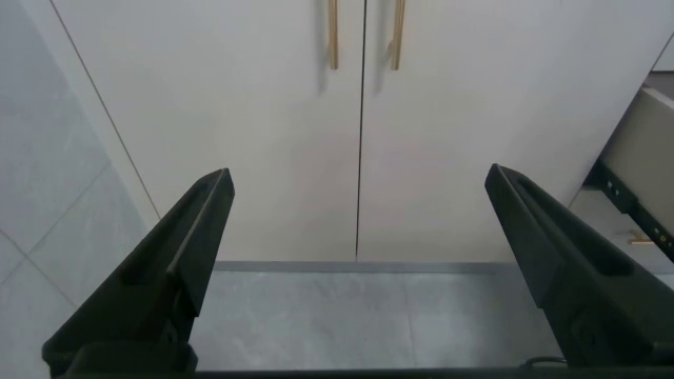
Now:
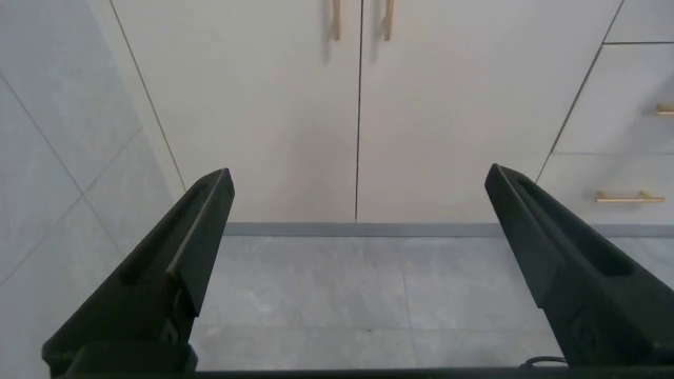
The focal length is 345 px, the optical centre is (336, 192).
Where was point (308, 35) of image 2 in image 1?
[299, 63]
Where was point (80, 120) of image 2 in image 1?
[23, 167]
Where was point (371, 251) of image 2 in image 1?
[373, 290]
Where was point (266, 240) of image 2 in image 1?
[258, 277]
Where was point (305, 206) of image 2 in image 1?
[300, 246]
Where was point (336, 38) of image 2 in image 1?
[333, 66]
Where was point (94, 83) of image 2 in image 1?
[43, 121]
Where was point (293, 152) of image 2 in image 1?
[284, 190]
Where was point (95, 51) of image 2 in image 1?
[44, 82]
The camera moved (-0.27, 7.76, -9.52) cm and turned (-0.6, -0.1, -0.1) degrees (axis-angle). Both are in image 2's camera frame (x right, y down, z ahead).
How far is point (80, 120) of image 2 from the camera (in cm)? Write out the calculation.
Same point in image 1: (23, 167)
Lens distortion: small
Corrected for the turn = (23, 167) rotated by (0.6, 0.1, 0.1) degrees = (24, 163)
Parallax in x = 24 − 80 = -56 px
Pixels from centre = 24 − 336 = -312 px
Depth = (focal length × move right − pixels from centre × move ahead) ÷ parallax = (345 × (-0.27) − (-312) × (-9.52)) ÷ (-56) = (-93.15 − 2970.24) ÷ (-56) = -3063.39 ÷ (-56) = 54.7 cm
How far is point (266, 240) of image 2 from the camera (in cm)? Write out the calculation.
Same point in image 1: (258, 277)
Lens distortion: small
Corrected for the turn = (258, 277) rotated by (0.6, 0.1, 0.1) degrees = (259, 273)
Parallax in y = 273 − 240 = 33 px
Pixels from centre = 273 − 192 = 81 px
Depth = (focal length × move down − pixels from centre × move ahead) ÷ parallax = (345 × 7.76 − 81 × (-9.52)) ÷ 33 = (2677.2 − (-771.12)) ÷ 33 = 3448.32 ÷ 33 = 104.5 cm
